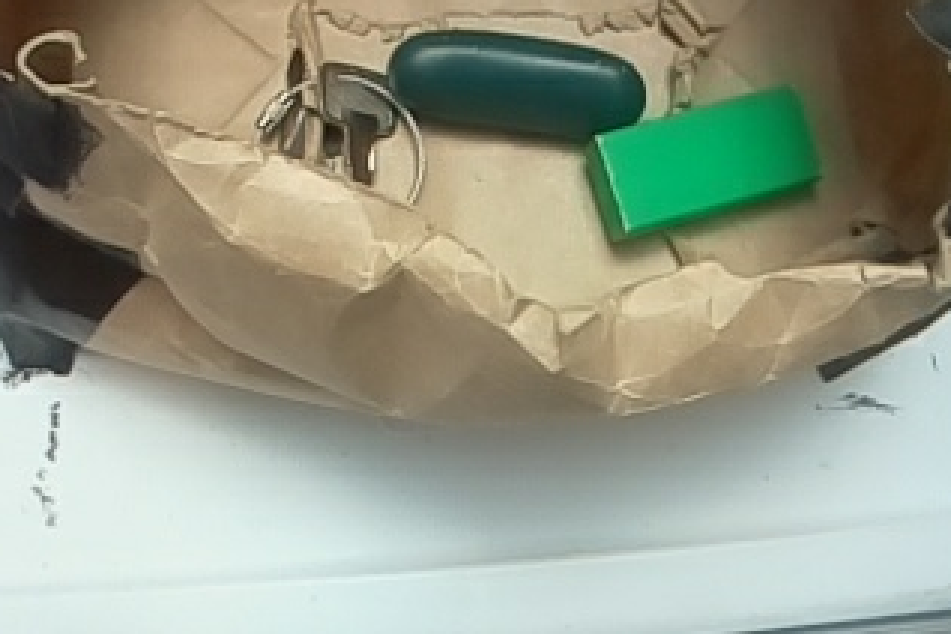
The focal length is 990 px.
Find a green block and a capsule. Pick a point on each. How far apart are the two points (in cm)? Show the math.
Green block: at (701, 162), depth ≈ 27.6 cm
Capsule: at (515, 82), depth ≈ 27.9 cm
Gap across the image ≈ 5.7 cm
Depth gap = 27.9 - 27.6 = 0.3 cm
Total distance = √(gap across the image² + depth gap²) = √(5.7² + 0.3²) = 5.7 cm
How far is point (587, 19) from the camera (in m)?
0.294
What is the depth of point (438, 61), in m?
0.281
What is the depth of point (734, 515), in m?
0.272
